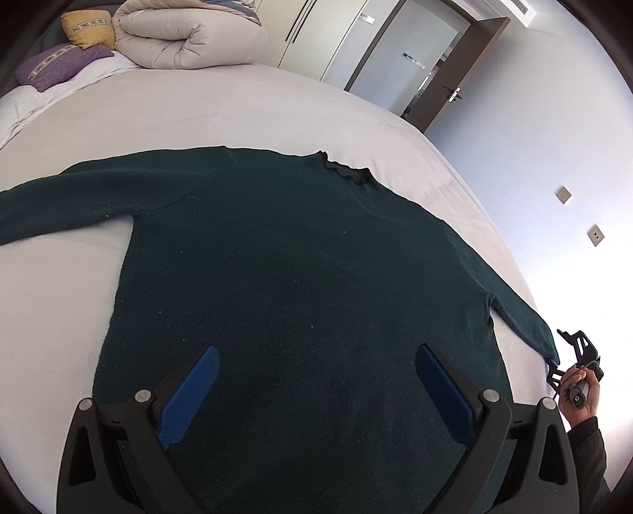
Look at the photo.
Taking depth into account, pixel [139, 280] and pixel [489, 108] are 238.3 centimetres apart.
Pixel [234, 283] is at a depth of 19.7 centimetres.
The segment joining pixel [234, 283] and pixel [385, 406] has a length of 16.6 centimetres.
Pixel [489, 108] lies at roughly 127.2 centimetres from the camera.
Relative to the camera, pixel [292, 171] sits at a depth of 32.7 centimetres.
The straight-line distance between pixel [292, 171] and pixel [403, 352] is 27.5 centimetres.
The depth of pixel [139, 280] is 16.0 centimetres.
